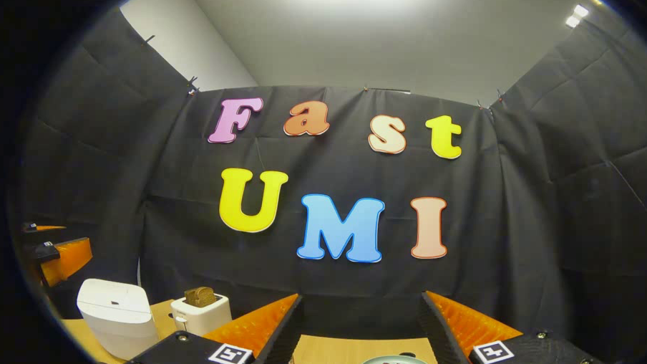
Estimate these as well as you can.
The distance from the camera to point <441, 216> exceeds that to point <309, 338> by 250 millimeters.
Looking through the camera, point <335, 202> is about 984 millimeters away.
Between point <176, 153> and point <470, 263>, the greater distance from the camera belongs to point <176, 153>.
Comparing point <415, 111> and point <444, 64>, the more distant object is point <444, 64>.
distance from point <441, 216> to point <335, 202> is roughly 472 millimeters
